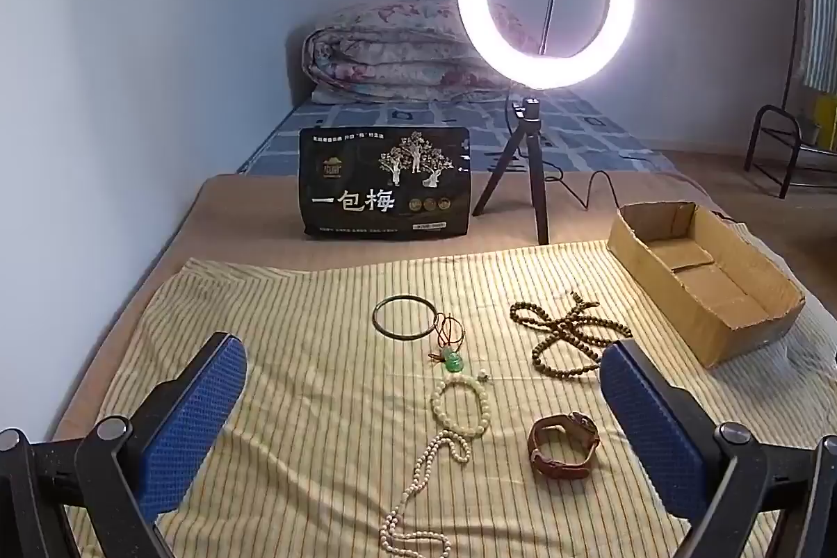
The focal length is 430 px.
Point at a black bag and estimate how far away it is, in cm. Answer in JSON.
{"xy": [372, 182], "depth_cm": 57.9}
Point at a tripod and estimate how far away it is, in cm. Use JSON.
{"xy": [527, 131], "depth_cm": 57.5}
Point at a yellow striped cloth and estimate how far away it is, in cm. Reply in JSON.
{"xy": [279, 518], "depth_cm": 25.3}
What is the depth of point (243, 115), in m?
0.902
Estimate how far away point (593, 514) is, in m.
0.250
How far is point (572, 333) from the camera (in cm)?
42.9
